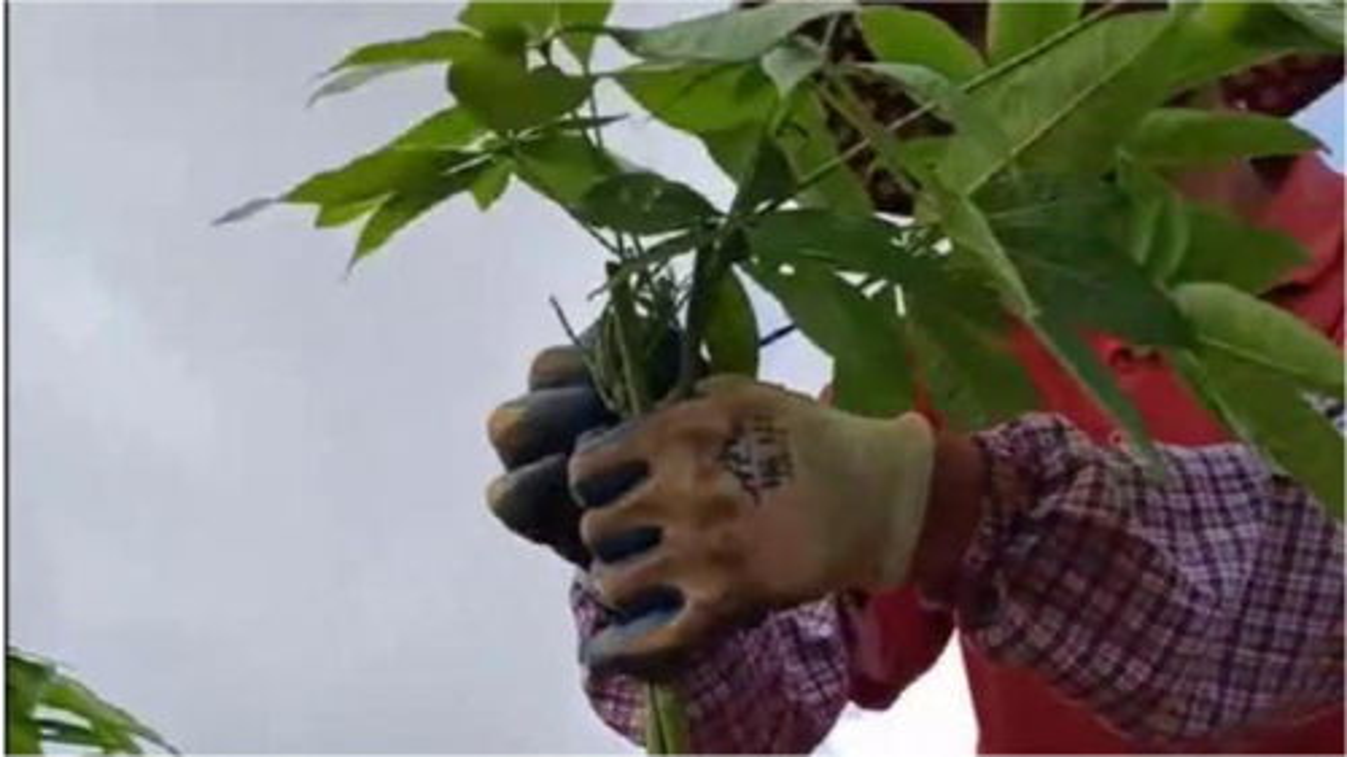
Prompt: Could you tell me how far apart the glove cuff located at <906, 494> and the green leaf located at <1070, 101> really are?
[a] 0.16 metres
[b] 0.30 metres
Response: b

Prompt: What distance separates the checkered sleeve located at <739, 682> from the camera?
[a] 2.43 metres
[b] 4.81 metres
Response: a

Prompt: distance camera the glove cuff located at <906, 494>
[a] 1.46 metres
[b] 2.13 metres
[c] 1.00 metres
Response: b

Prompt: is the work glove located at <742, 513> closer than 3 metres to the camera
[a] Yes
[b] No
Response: a

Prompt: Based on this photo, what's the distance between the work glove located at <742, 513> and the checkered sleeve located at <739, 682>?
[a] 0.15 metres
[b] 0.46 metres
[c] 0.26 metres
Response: b

